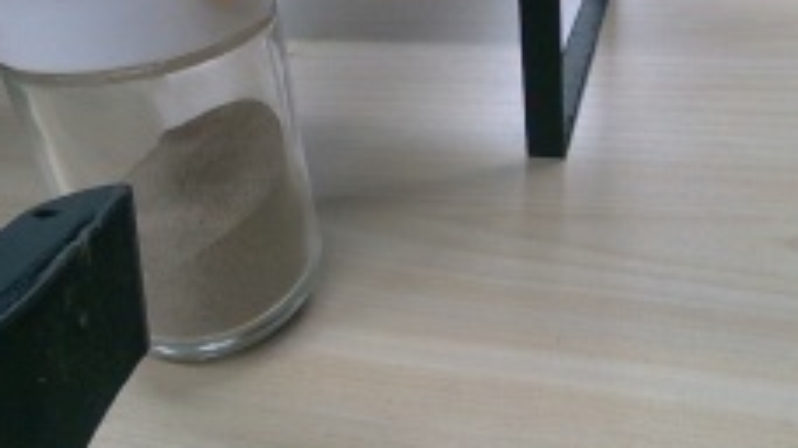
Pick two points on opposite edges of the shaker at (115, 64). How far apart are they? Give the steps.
Actual size ≈ 6.6 cm
Edge pixels: (9, 84), (277, 35)
Size in the image = √((277 - 9)² + (84 - 35)²) = 272 px
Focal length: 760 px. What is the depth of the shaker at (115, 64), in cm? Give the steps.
Distance = focal length · actual size / size in the image = 760 · 6.6 / 272 = 18.4 cm
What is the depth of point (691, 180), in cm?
27.8
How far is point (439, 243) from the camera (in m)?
0.257
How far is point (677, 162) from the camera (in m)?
0.288
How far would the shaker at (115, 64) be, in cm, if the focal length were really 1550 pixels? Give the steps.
Distance = focal length · actual size / size in the image = 1550 · 6.6 / 272 = 37.6 cm
